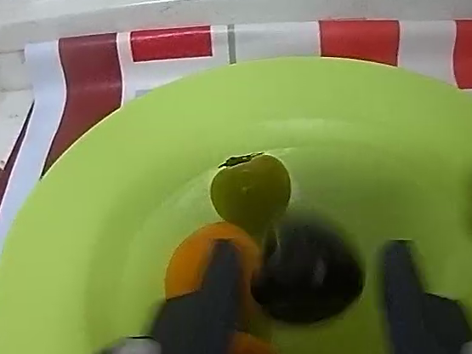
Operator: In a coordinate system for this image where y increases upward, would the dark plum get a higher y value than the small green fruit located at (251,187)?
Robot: No.
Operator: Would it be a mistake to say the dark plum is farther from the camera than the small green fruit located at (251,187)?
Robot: Yes.
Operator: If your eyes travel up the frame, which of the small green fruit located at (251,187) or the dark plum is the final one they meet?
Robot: The small green fruit.
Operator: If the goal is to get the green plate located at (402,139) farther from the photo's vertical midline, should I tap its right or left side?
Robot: Left.
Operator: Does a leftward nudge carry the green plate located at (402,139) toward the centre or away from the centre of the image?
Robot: Toward the centre.
